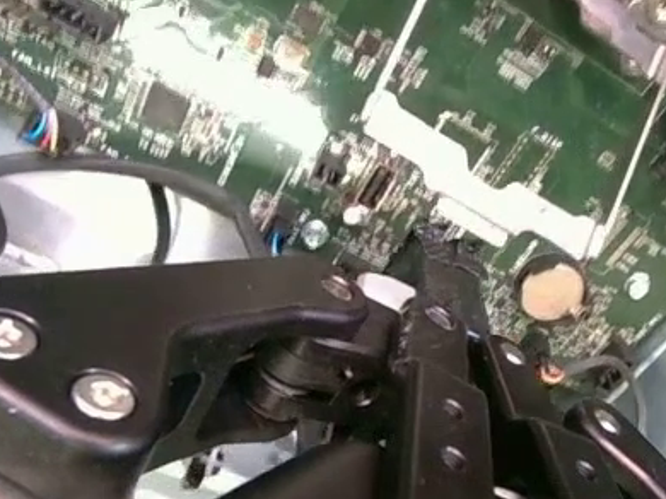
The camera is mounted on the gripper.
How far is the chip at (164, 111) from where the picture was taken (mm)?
In camera coordinates, the chip at (164, 111) has a depth of 182 mm.
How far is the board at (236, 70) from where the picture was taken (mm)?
In camera coordinates, the board at (236, 70) has a depth of 176 mm.
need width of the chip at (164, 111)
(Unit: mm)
From the image, the width of the chip at (164, 111) is estimated at 11 mm.
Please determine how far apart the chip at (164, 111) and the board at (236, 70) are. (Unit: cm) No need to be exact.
In the real scene, the chip at (164, 111) and the board at (236, 70) are separated by 2 cm, point to point.
